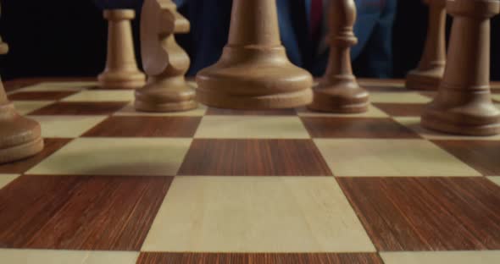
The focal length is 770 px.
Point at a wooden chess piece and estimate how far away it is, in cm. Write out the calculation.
Position in the image: (120, 52)
Endpoints: (119, 9), (122, 88)
Size in the image = sqrt((122 - 119)^2 + (88 - 9)^2) = 79 px
Actual size ≈ 5.2 cm
Distance = focal length * actual size / size in the image = 770 * 5.2 / 79 = 50.7 cm
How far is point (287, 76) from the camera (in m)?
0.271
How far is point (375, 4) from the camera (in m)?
0.572
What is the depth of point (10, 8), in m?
0.602
